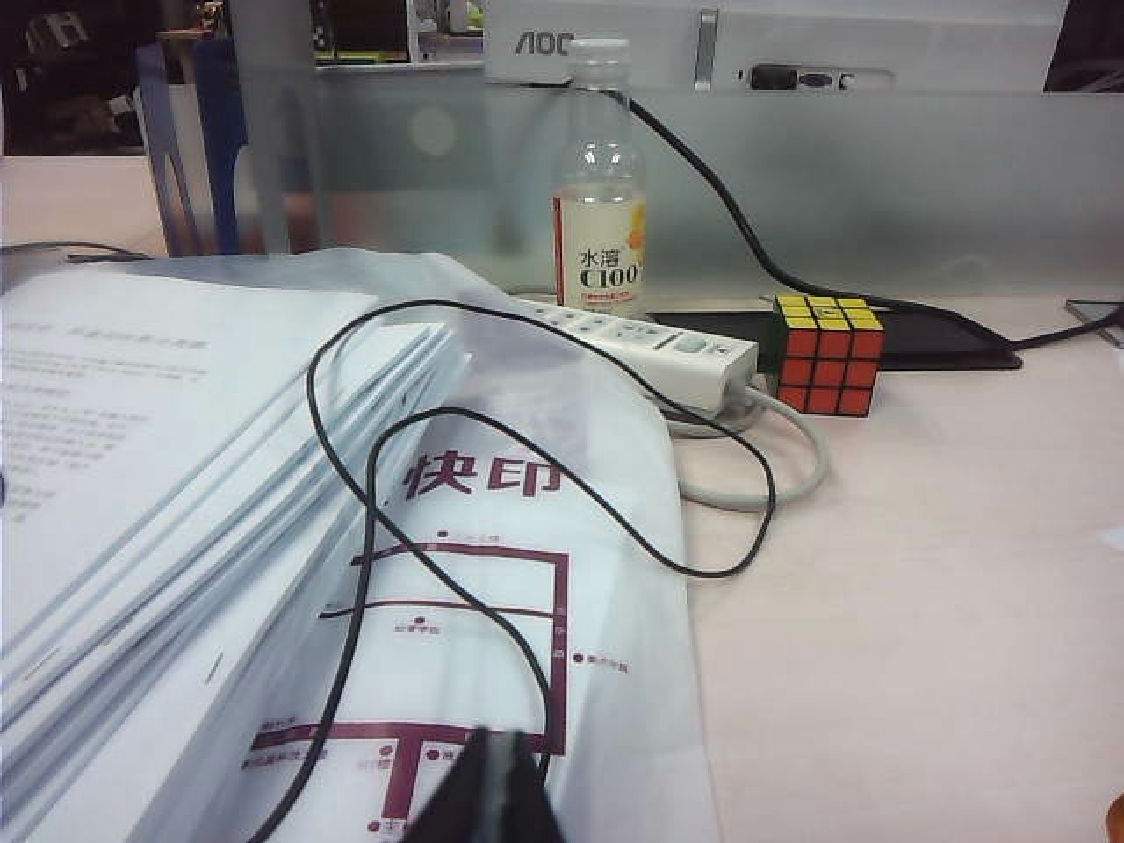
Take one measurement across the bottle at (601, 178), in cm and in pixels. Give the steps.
Actual size ≈ 6.0 cm
Edges: (555, 178), (643, 178)
Size in pixels = 643 - 555 = 88 px
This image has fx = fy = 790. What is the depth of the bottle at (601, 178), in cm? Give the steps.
Distance = focal length × actual size / size in pixels = 790 × 6.0 / 88 = 53.9 cm
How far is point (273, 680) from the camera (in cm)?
24.9
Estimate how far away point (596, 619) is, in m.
0.303
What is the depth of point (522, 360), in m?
0.449
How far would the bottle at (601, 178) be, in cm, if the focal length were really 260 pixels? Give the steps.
Distance = focal length × actual size / size in pixels = 260 × 6.0 / 88 = 17.7 cm
